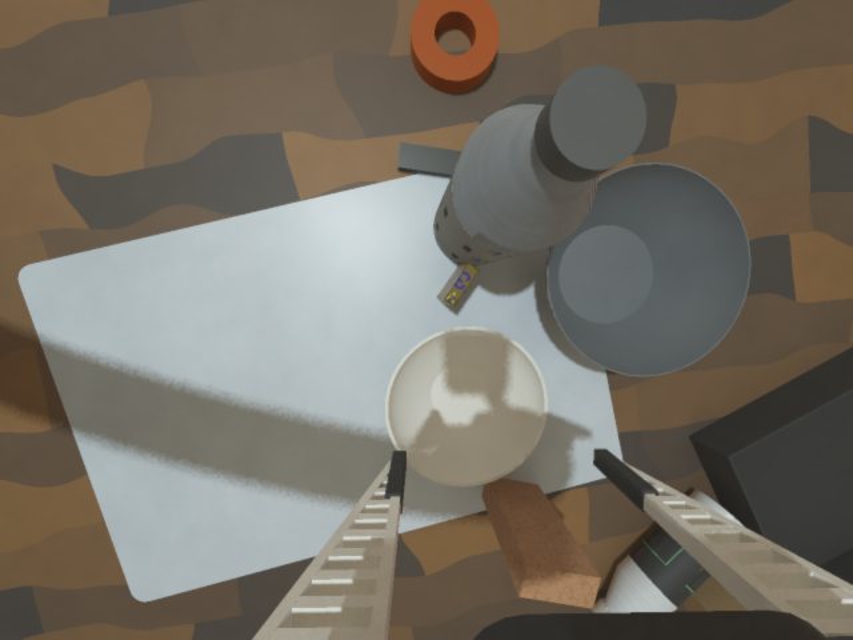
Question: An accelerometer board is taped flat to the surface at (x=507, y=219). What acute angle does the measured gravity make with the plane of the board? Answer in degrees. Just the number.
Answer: 27

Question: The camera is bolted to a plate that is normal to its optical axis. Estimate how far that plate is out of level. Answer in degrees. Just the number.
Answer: 6

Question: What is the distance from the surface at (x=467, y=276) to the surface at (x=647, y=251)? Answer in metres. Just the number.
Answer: 0.18

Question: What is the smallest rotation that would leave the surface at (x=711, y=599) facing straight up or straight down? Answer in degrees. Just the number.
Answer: 90

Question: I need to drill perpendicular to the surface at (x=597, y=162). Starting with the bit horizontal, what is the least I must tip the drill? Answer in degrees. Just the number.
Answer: 88

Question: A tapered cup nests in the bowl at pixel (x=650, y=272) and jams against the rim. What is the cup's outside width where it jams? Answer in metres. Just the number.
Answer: 0.15

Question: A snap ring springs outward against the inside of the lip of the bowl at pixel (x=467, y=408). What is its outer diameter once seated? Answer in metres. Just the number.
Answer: 0.12

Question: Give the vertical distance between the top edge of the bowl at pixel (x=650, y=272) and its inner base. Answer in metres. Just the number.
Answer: 0.06

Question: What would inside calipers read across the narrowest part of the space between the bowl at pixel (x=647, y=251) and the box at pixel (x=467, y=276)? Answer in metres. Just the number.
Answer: 0.05

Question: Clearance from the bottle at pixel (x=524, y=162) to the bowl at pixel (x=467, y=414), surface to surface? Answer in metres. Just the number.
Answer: 0.05

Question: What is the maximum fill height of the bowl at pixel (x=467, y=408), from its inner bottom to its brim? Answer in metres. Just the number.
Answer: 0.04

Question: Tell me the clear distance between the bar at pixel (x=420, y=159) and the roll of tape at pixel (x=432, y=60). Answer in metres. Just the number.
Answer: 0.05

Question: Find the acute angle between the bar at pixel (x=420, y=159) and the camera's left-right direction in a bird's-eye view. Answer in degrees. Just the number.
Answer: 7

